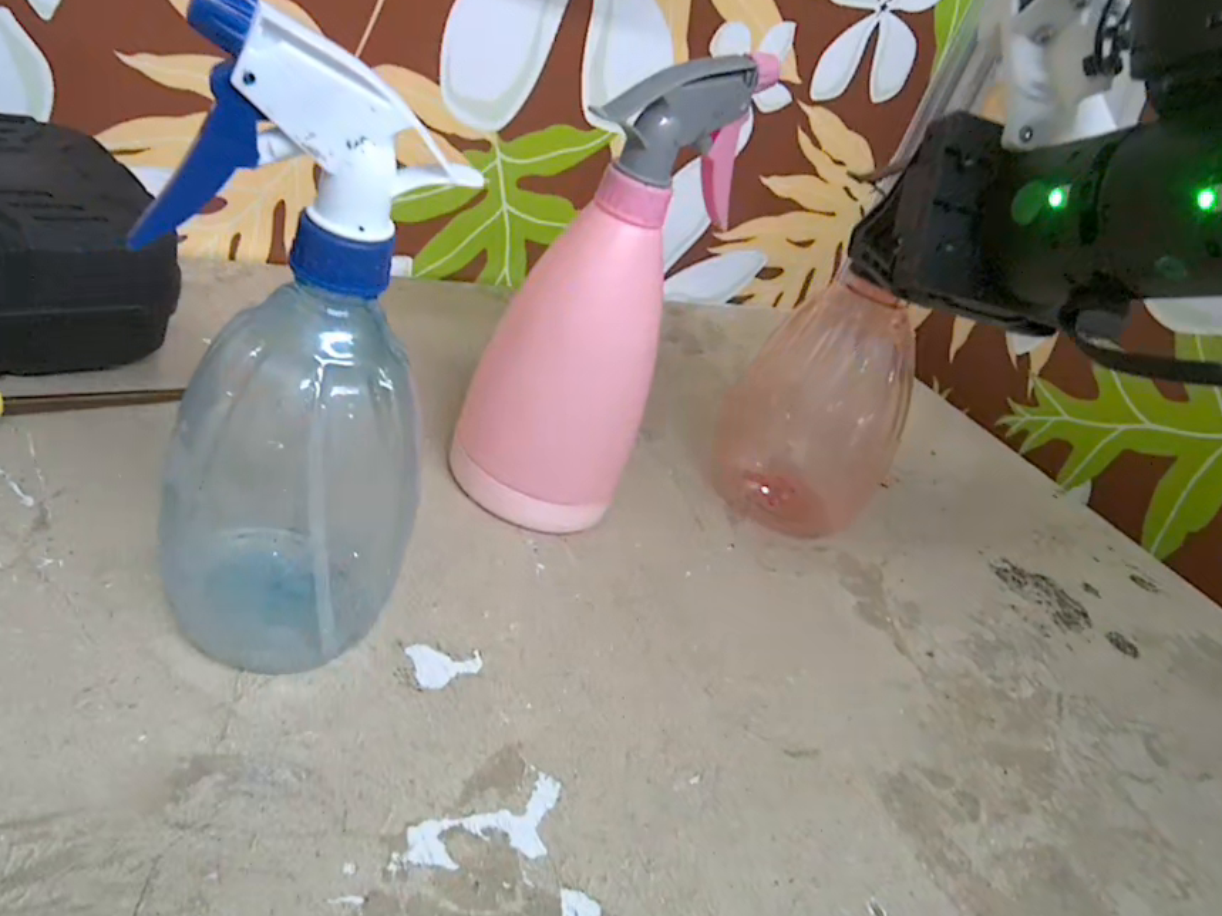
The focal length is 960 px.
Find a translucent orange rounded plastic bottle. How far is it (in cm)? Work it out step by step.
Location: (820, 398)
Edges: (754, 362), (894, 455)
Size in pixels = √((894 − 754)² + (455 − 362)²) = 168 px
Physical size ≈ 8.4 cm
Depth = focal length × physical size / size in pixels = 960 × 8.4 / 168 = 48.0 cm
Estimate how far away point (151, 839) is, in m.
0.267
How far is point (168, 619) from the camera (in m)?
0.335
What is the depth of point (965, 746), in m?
0.413
